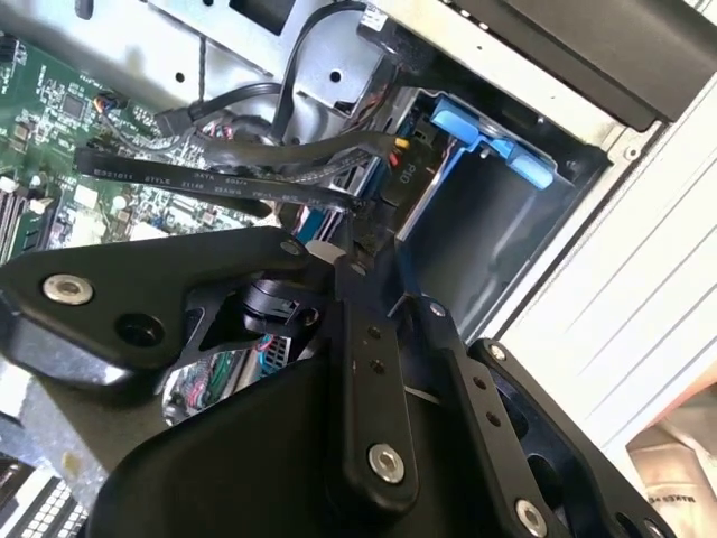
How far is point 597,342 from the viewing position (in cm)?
37.1

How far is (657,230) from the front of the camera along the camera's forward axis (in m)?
0.33

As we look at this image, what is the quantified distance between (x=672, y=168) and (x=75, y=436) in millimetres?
376

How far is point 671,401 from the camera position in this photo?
0.41m

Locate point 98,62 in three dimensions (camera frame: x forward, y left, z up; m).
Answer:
(0.276, 0.163, 0.129)

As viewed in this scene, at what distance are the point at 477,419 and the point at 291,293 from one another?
52 mm

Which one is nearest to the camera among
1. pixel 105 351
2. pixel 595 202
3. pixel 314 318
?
pixel 105 351

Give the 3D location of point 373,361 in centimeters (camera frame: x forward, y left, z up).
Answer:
(8.5, -0.3, -1.8)

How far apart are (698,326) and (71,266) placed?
0.45 metres

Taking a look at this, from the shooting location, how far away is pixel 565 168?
16.0 cm

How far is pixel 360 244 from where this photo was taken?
0.448ft

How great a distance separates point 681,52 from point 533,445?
122mm

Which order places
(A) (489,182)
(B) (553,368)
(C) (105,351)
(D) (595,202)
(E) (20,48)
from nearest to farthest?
(C) (105,351)
(D) (595,202)
(A) (489,182)
(E) (20,48)
(B) (553,368)

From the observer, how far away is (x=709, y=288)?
0.35 meters

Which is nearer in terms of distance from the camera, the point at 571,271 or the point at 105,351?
the point at 105,351

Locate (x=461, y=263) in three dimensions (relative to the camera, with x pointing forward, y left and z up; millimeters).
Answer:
(224, -53, 2)

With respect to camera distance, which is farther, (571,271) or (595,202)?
(571,271)

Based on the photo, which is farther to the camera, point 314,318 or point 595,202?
point 595,202

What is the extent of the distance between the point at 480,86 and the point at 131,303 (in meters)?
0.13

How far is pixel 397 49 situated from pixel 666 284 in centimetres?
31.5

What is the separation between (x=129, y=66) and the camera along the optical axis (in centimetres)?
27.7

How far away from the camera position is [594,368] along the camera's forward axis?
0.38m

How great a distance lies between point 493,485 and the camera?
2.64 inches
